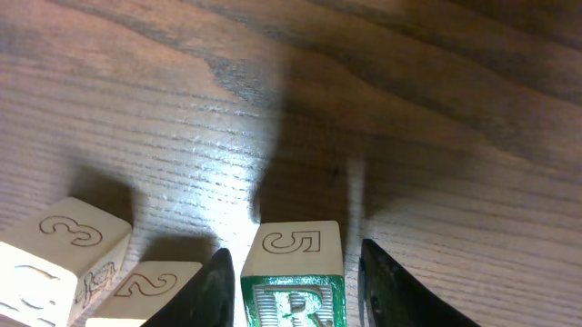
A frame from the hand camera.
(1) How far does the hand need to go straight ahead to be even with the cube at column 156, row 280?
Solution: approx. 1.0 cm
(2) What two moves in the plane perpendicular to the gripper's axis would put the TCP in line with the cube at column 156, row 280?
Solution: left by 4.9 cm, down by 1.5 cm
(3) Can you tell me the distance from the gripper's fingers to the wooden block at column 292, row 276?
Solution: approx. 1.2 cm
